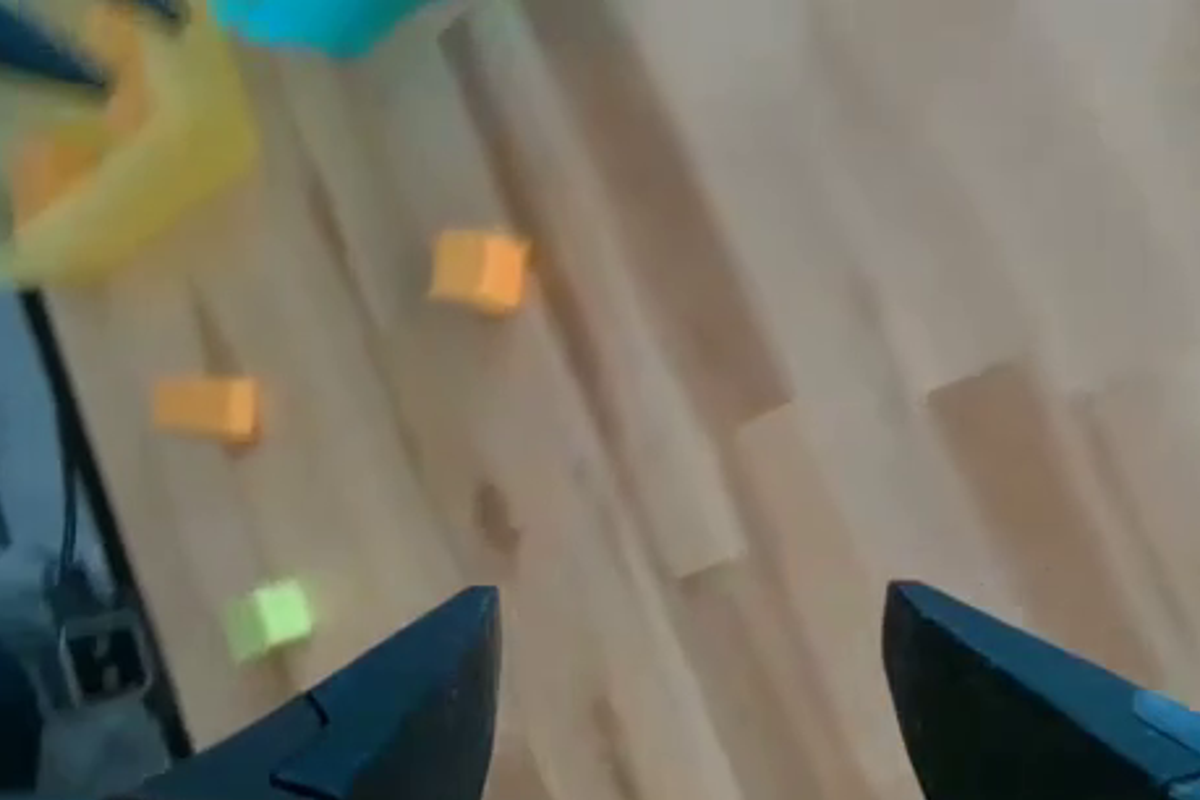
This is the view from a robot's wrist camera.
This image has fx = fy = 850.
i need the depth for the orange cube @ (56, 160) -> approximately 18.9in
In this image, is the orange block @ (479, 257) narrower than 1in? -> no
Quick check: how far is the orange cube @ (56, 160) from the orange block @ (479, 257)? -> approximately 11.8in
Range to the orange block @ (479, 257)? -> approximately 14.4in
